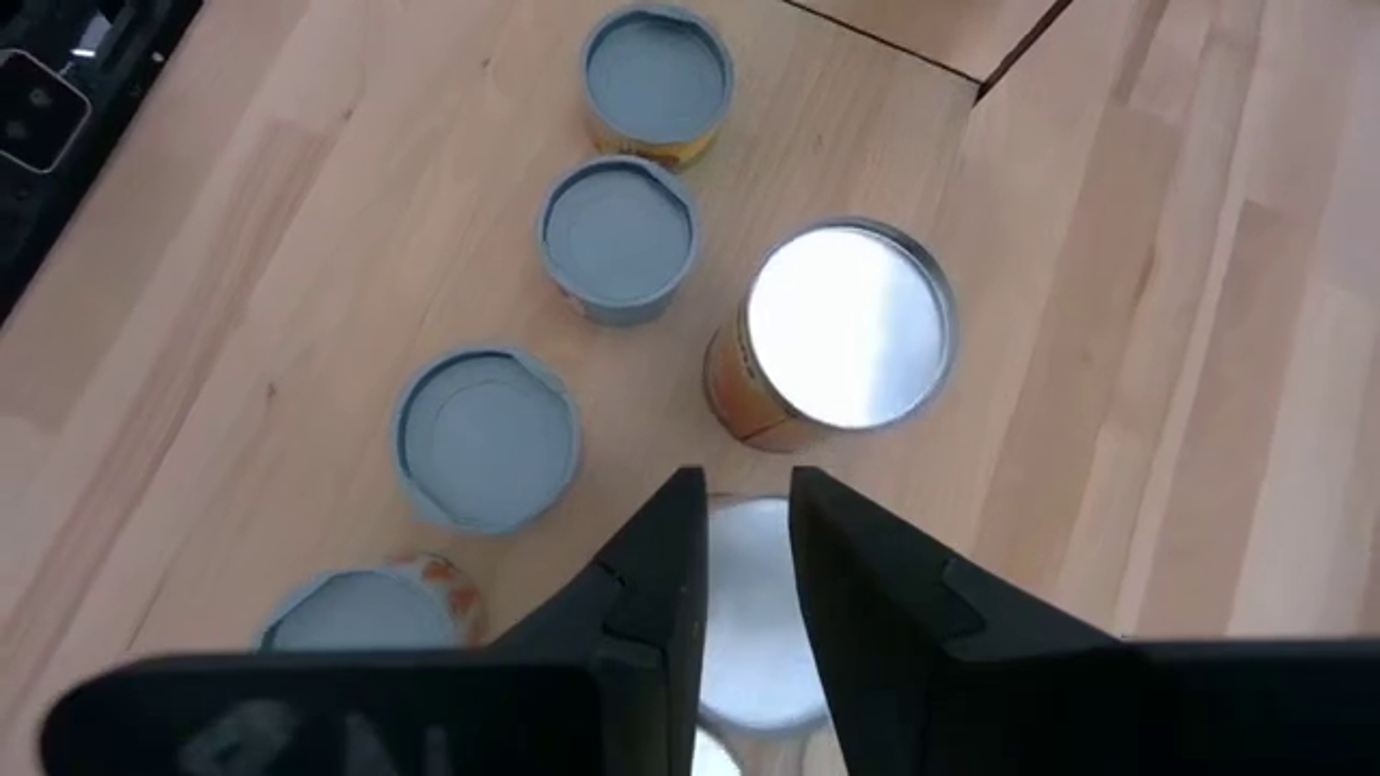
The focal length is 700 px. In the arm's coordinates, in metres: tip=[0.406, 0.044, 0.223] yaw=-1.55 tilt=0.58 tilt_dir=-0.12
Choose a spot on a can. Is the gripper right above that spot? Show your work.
Can: at (742, 626)
Going straight down, the gripper lands at: (675, 526)
Error right in the image ~ 0.011 m
Error up in the image ~ -0.030 m
Image right, in the arm's axes = (cos(yaw), sin(yaw)) = (cos(-1.55), sin(-1.55)) = (0.021, -1.000)
Image up, in the arm's axes = (-sin(yaw), cos(yaw)) = (1.000, 0.021)
Move = error right * image right + error up * image up = 0.011 * (0.021, -1.000) + (-0.030) * (1.000, 0.021) = (-0.030, -0.012) m
Goal = tip + move = (0.406, 0.044) + (-0.030, -0.012) = (0.376, 0.032) m
Length of the move = sqrt((-0.030)**2 + (-0.012)**2) = 0.032 m
Lined up (within 0.02 m)? 0.032 >= 0.02, so no
